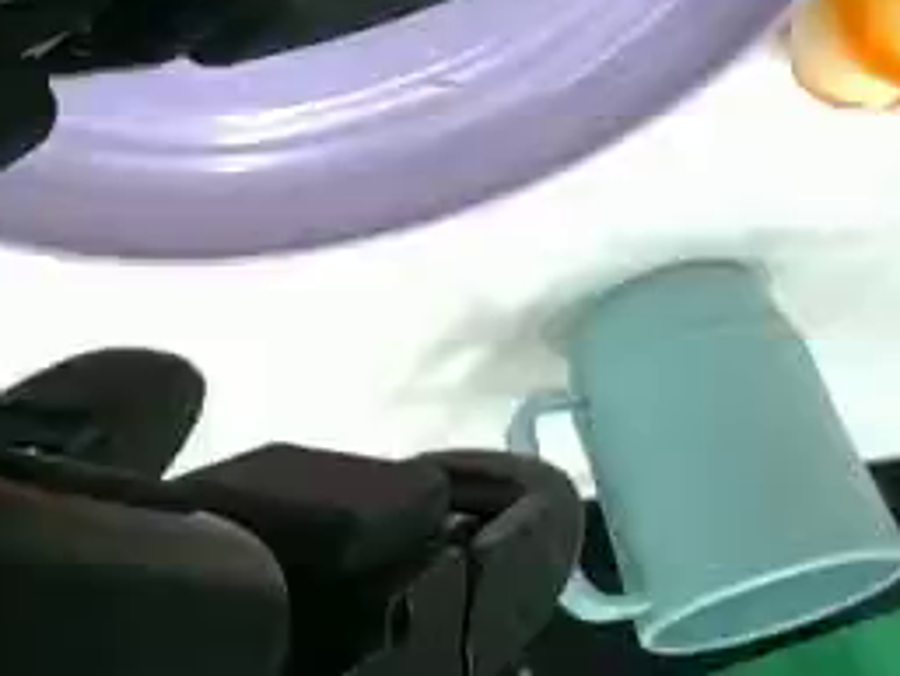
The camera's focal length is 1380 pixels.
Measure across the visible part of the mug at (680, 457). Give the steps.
Real size ≈ 11.8 cm
Edge pixels: (601, 291), (768, 639)
Size in pixels = sqrt((768 - 601)^2 + (639 - 291)^2) = 386 px
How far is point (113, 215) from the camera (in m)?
0.28
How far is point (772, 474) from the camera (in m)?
0.38
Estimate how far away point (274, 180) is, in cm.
28.9
